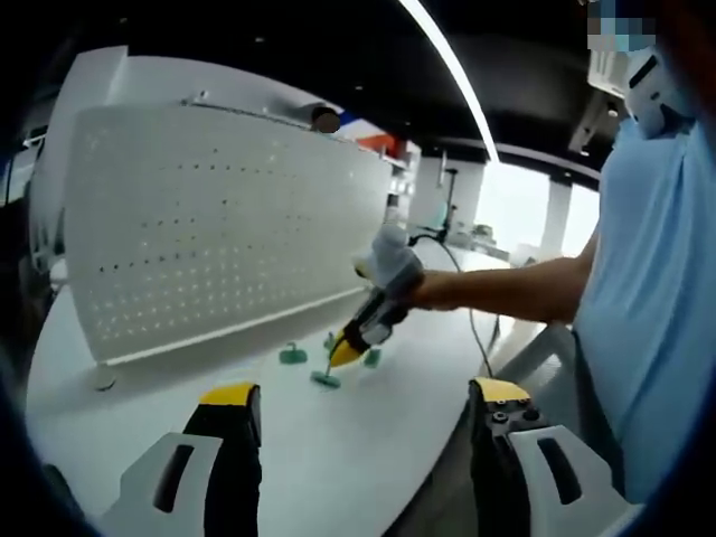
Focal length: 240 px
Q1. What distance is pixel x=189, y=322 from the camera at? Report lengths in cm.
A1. Close to 30.8cm.

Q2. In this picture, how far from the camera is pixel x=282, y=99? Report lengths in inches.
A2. 90.6in or so.

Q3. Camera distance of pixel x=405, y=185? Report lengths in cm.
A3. Somewhere near 477.6cm.

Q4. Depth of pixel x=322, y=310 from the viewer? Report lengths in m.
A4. Its depth is about 0.533m.

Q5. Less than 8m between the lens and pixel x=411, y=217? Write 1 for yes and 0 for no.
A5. 1

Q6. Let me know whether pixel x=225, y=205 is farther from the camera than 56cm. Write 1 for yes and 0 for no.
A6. 0

